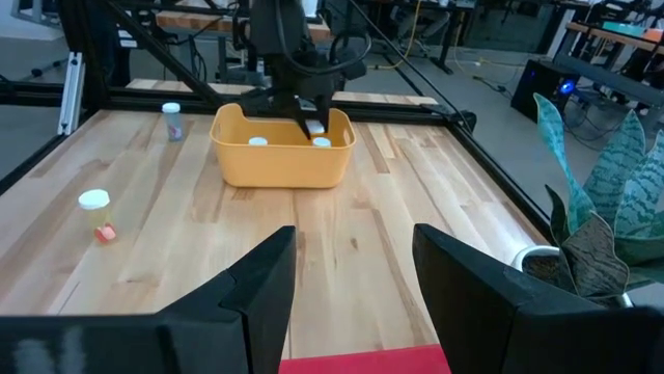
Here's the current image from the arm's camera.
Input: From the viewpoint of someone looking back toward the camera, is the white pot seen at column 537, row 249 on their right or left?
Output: Left.
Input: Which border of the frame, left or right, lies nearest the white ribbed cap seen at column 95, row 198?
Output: Left.
